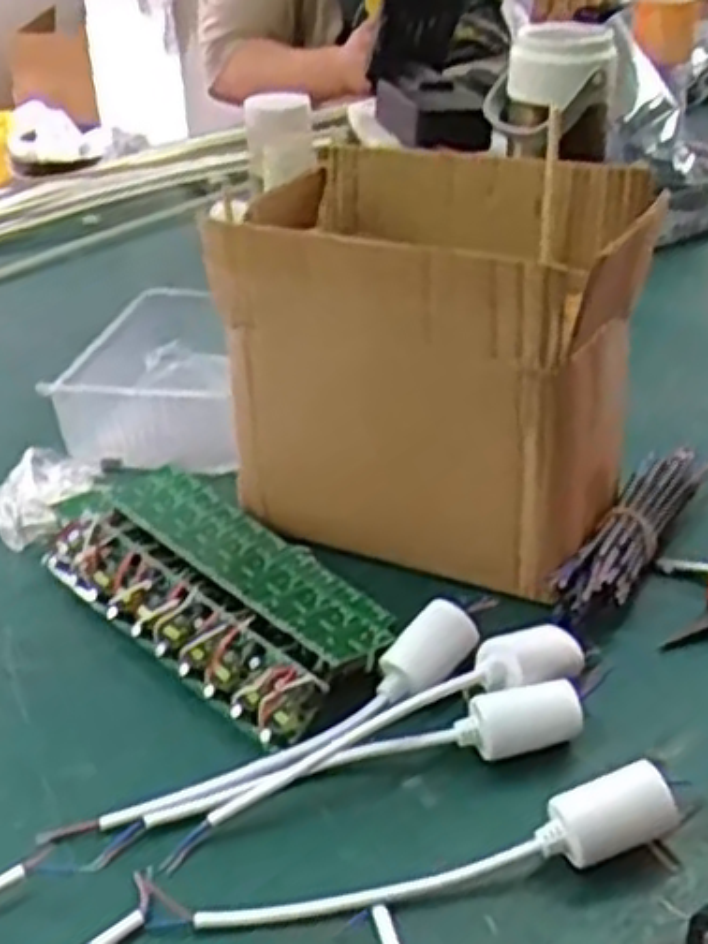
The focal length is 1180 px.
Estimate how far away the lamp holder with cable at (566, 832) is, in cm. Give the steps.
Edge pixels: (192, 929), (660, 770)
Real span ≈ 18.9 cm
Span in the image = √((660 − 192)² + (929 − 770)²) = 494 px
Depth = focal length × real span ÷ span in the image = 1180 × 18.9 ÷ 494 = 45.1 cm
